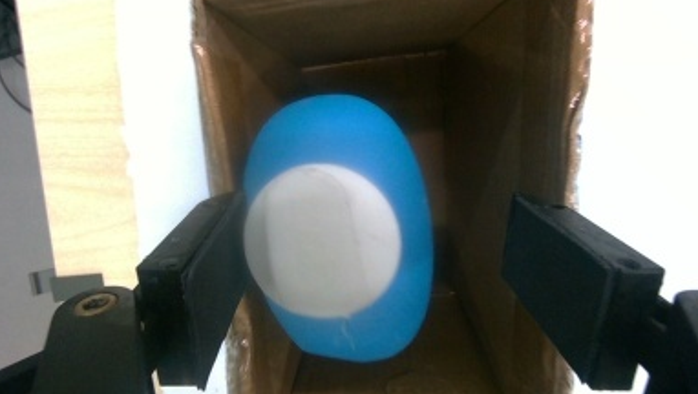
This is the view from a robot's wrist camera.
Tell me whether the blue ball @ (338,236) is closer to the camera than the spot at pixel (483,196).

yes

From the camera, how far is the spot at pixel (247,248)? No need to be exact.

That's 9 cm.

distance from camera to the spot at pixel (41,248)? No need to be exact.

The spot at pixel (41,248) sits about 103 cm away.

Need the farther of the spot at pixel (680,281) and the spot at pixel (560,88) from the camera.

It would be the spot at pixel (680,281).

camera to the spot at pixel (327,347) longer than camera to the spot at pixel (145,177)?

no

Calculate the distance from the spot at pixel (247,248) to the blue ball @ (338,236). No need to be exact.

That's roughly 2 cm.

